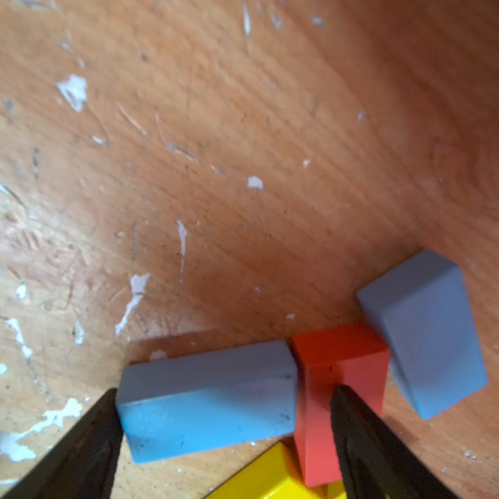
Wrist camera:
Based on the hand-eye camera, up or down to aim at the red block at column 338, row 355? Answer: up
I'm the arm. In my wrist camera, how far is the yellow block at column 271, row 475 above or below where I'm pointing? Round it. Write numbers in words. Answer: down by four centimetres
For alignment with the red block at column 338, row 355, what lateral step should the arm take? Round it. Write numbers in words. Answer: right by four centimetres
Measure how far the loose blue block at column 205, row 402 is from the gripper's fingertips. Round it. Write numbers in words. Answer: one centimetre
